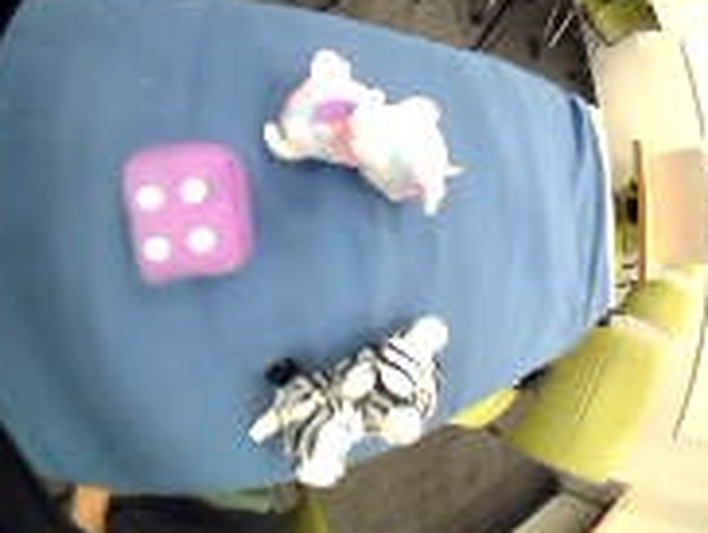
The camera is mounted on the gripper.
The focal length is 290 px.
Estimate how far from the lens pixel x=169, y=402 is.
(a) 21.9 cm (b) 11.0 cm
(a) 21.9 cm
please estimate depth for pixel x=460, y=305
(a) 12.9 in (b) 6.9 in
(a) 12.9 in
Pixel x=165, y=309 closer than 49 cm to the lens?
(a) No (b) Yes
(b) Yes
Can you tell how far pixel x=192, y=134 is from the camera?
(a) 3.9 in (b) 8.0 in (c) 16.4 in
(b) 8.0 in
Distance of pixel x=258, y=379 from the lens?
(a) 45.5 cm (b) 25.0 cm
(b) 25.0 cm
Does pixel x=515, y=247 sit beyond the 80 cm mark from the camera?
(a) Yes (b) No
(b) No
